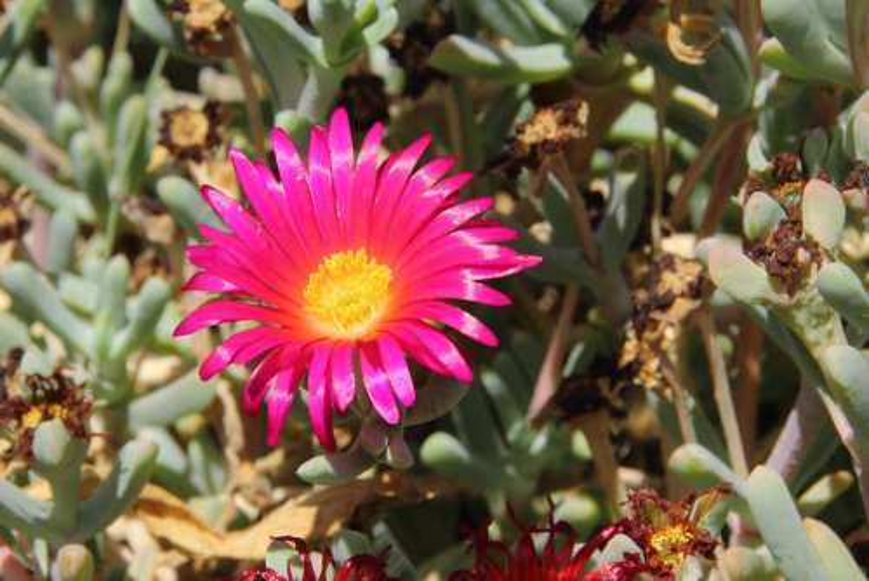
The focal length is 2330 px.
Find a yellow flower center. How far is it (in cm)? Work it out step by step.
Location: (348, 293)
Edges: (324, 329), (372, 258)
Span in pixels = sqrt((372 - 324)^2 + (329 - 258)^2) = 86 px
Real span ≈ 1.1 cm
Depth = focal length * real span / span in pixels = 2330 * 1.1 / 86 = 29.8 cm
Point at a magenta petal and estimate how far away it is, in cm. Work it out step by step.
Location: (364, 186)
Edges: (355, 244), (374, 124)
Span in pixels = sqrt((374 - 355)^2 + (244 - 124)^2) = 121 px
Real span ≈ 1.5 cm
Depth = focal length * real span / span in pixels = 2330 * 1.5 / 121 = 28.9 cm
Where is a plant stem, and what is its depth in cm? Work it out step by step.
Location: (659, 159)
Edges: (654, 254), (663, 75)
Span in pixels = sqrt((663 - 654)^2 + (254 - 75)^2) = 179 px
Real span ≈ 2.5 cm
Depth = focal length * real span / span in pixels = 2330 * 2.5 / 179 = 32.5 cm
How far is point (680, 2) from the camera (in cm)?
30.5
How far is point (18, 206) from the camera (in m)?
0.341
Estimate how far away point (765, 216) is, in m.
0.279
